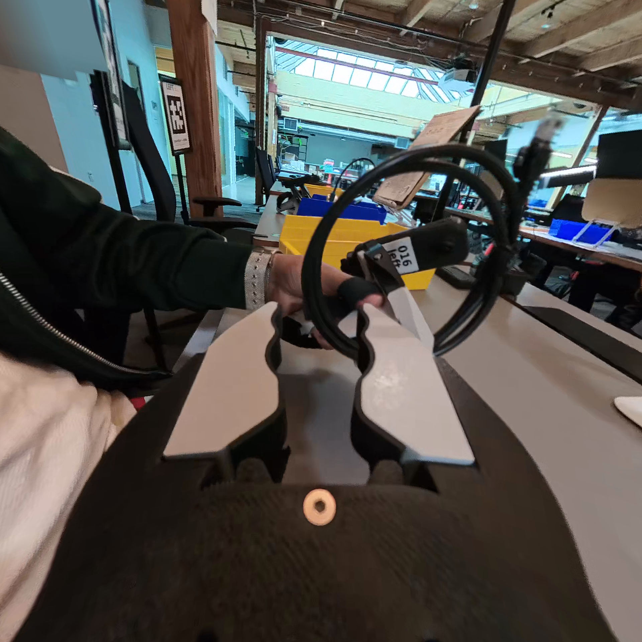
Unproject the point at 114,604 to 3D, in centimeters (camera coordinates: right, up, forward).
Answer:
(-3.0, -4.1, 3.9)

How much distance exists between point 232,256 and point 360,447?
11.13 inches

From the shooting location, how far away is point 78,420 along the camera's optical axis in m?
0.211

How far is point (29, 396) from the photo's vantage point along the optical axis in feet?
0.643

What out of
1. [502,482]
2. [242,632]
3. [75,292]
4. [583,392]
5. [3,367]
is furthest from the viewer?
[583,392]

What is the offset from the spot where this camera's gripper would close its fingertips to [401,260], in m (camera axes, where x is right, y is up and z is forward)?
(0.085, 0.056, 0.138)

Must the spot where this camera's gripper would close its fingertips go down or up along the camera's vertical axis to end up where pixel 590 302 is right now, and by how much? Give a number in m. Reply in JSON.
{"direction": "up", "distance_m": 0.121}

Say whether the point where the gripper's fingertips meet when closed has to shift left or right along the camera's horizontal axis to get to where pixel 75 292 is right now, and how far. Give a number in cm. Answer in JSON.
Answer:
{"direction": "left", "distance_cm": 28.5}

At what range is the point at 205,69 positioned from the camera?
138.9 centimetres

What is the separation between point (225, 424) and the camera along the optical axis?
0.069 metres

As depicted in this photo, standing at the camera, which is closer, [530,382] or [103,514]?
[103,514]

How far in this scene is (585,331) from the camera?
1.660 feet

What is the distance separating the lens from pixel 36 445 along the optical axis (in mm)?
180

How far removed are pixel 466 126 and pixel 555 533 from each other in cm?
181.4

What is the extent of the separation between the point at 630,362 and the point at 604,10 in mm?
6572

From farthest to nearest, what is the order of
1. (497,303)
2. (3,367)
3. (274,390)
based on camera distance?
1. (497,303)
2. (3,367)
3. (274,390)

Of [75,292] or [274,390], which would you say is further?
[75,292]

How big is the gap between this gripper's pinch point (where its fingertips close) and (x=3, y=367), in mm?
240

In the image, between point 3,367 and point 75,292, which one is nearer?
point 3,367

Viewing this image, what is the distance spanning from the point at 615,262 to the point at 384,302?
1925 mm

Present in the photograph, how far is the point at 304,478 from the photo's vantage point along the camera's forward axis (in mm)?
202

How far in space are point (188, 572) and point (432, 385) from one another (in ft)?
0.234

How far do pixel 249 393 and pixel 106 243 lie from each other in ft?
1.123

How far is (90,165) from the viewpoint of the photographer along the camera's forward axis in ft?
11.022

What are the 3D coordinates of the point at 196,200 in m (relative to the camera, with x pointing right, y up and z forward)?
(-0.625, 0.605, 1.352)

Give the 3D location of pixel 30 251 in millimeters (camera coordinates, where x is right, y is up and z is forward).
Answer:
(-296, 70, 275)

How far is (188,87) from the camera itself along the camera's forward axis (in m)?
1.419
